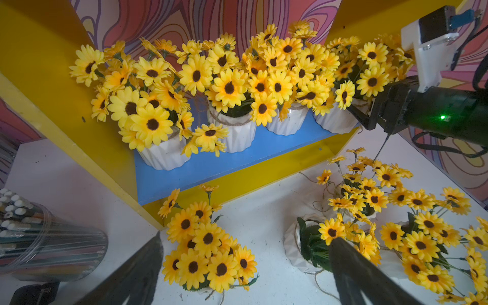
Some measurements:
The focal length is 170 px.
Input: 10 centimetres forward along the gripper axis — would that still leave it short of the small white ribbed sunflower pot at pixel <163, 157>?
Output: Yes.
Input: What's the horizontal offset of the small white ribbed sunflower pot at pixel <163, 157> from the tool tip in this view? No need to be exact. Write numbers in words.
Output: Left by twelve centimetres.
